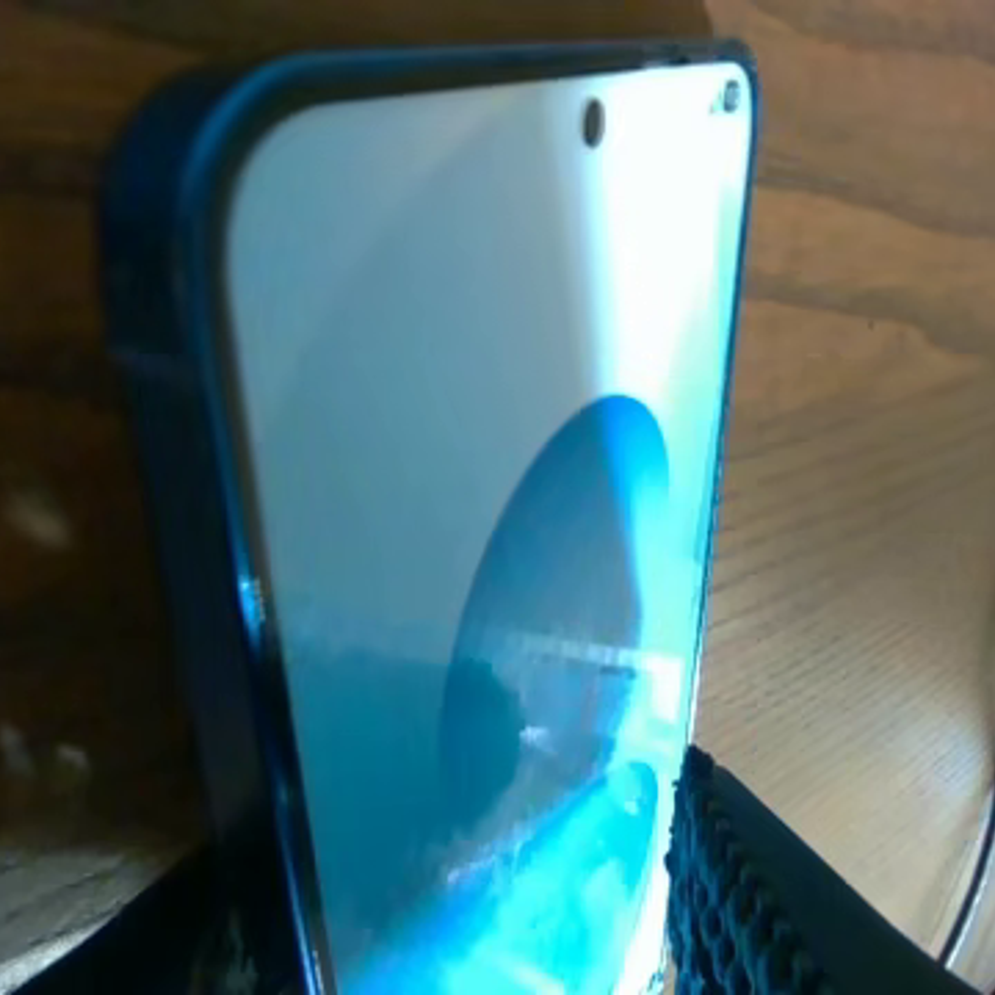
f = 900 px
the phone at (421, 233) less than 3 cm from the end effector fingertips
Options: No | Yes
No
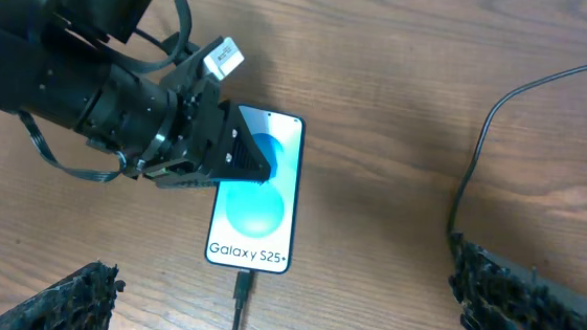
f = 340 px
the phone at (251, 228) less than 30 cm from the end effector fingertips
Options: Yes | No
Yes
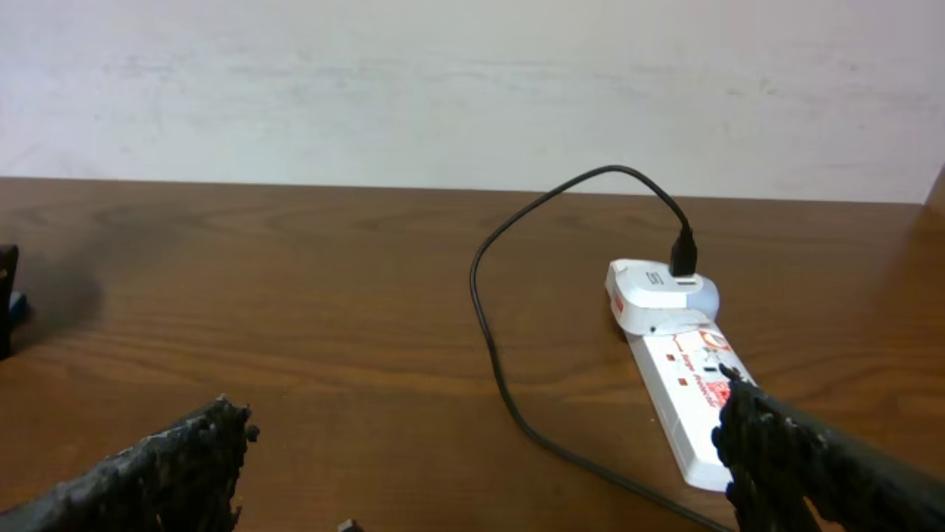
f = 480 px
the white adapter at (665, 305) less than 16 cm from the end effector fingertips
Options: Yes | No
No
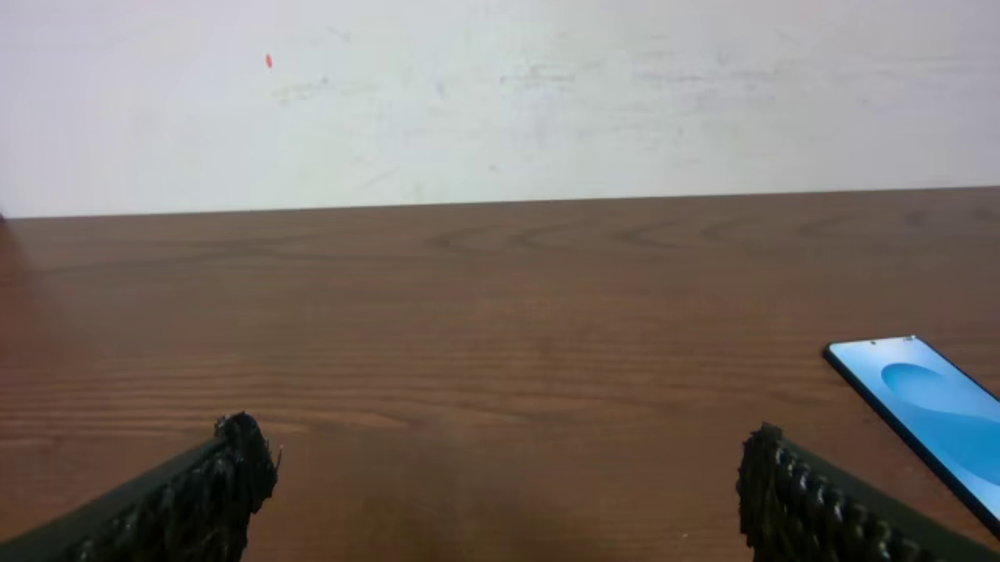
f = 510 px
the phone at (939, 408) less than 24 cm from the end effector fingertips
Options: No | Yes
No
